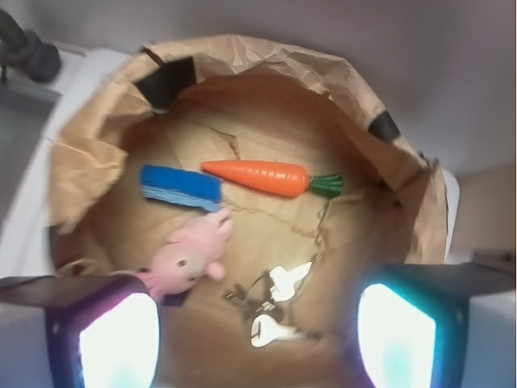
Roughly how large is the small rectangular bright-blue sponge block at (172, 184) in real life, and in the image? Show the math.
Real size ≈ 6.9 cm
Endpoints: (140, 178), (221, 195)
Apparent size = √((221 - 140)² + (195 - 178)²) = 83 px
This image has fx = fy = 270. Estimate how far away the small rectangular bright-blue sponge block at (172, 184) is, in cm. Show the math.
Depth = focal length · real size / apparent size = 270 · 6.9 / 83 = 22.4 cm
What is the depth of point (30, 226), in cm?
22.6
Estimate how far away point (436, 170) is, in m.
0.150
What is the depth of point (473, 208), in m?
0.222
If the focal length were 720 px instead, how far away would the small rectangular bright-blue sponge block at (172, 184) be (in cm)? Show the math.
Depth = focal length · real size / apparent size = 720 · 6.9 / 83 = 59.9 cm
